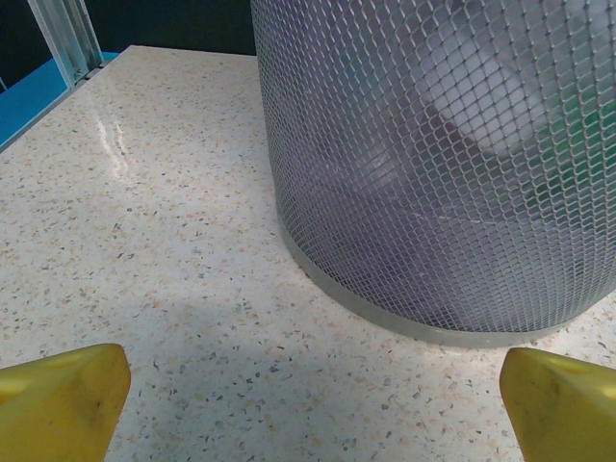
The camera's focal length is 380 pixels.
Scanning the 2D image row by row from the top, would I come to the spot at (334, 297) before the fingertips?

yes

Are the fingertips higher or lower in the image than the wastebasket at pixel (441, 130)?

lower

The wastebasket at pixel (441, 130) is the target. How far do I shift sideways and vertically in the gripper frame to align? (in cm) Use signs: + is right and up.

(+3.5, +5.0)

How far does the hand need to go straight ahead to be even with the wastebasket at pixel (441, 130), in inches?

1.5

